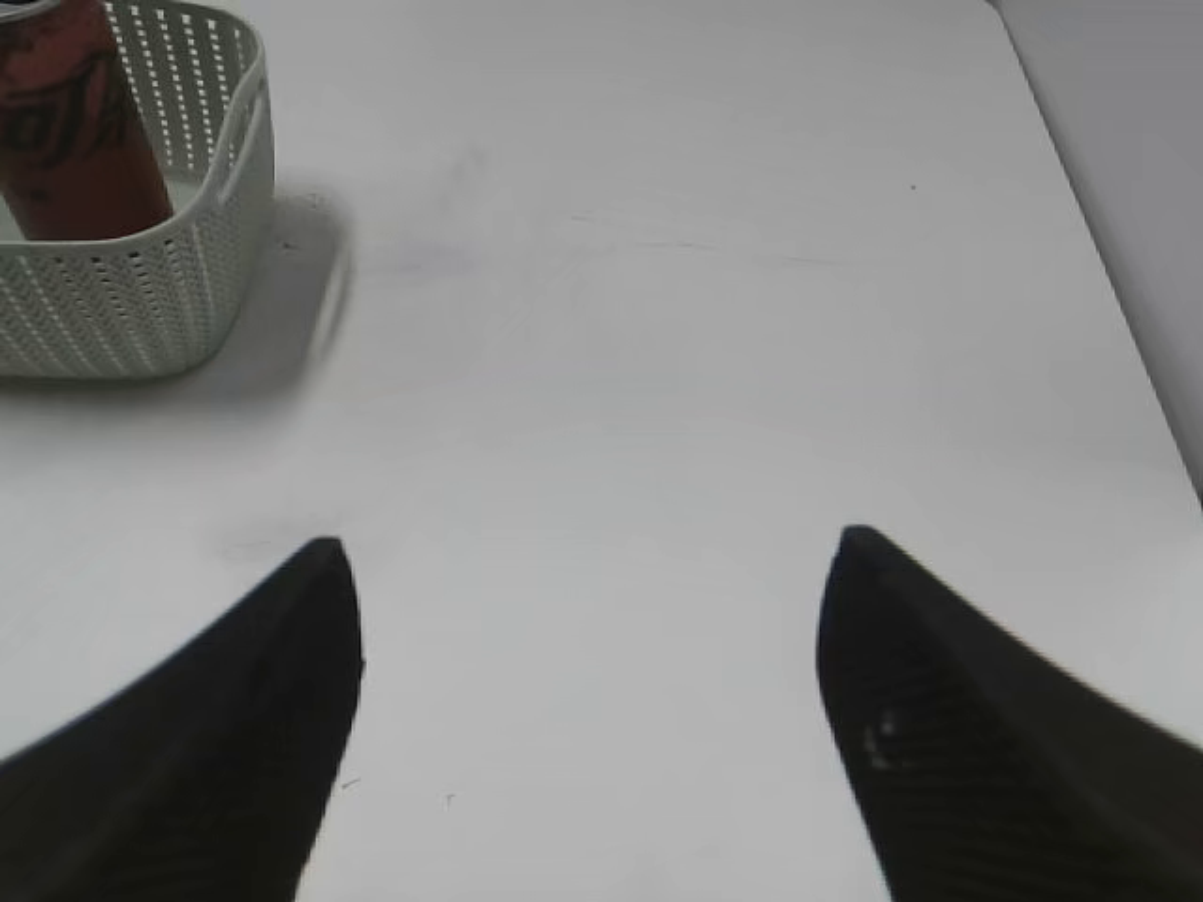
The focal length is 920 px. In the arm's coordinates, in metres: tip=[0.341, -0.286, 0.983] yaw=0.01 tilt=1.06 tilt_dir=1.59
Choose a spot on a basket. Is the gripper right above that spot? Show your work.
Basket: at (170, 284)
Going straight down, the gripper lands at: (601, 881)
Error right in the image ~ -0.149 m
Error up in the image ~ 0.185 m
Image right, in the arm's axes = (cos(yaw), sin(yaw)) = (cos(0.01), sin(0.01)) = (1.000, 0.010)
Image up, in the arm's axes = (-sin(yaw), cos(yaw)) = (-0.010, 1.000)
Move = error right * image right + error up * image up = -0.149 * (1.000, 0.010) + 0.185 * (-0.010, 1.000) = (-0.151, 0.184) m
New position = tip + move = (0.341, -0.286) + (-0.151, 0.184) = (0.190, -0.102) m
Distance to move = sqrt((-0.151)**2 + 0.184**2) = 0.238 m
Lined up (within 0.02 m)? 0.238 >= 0.02, so no
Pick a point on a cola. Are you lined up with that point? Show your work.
Cola: at (76, 132)
Going straight down, the gripper lands at: (601, 881)
Error right in the image ~ -0.176 m
Error up in the image ~ 0.221 m
Image right, in the arm's axes = (cos(yaw), sin(yaw)) = (cos(0.01), sin(0.01)) = (1.000, 0.010)
Image up, in the arm's axes = (-sin(yaw), cos(yaw)) = (-0.010, 1.000)
Move = error right * image right + error up * image up = -0.176 * (1.000, 0.010) + 0.221 * (-0.010, 1.000) = (-0.178, 0.219) m
New position = tip + move = (0.341, -0.286) + (-0.178, 0.219) = (0.163, -0.067) m
Distance to move = sqrt((-0.178)**2 + 0.219**2) = 0.282 m
Lined up (within 0.02 m)? 0.282 >= 0.02, so no
